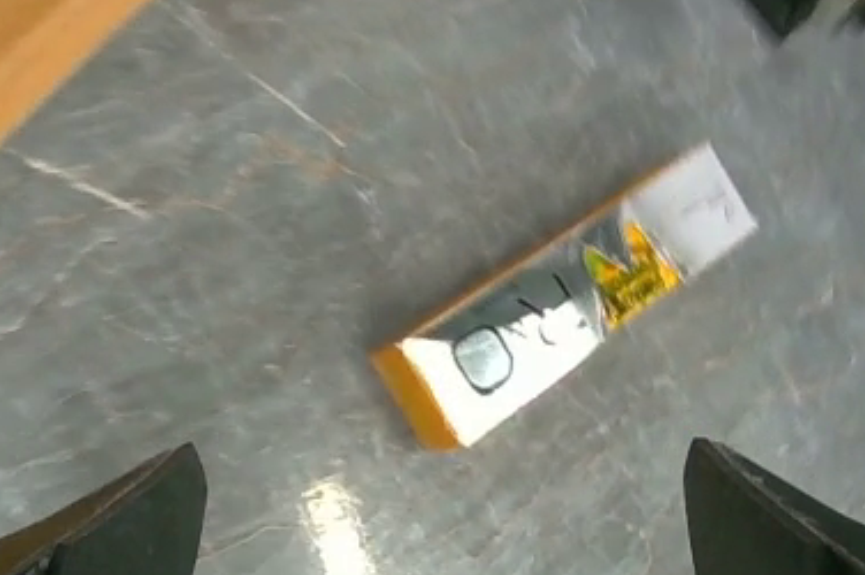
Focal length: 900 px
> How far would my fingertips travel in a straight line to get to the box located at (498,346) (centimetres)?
20.7
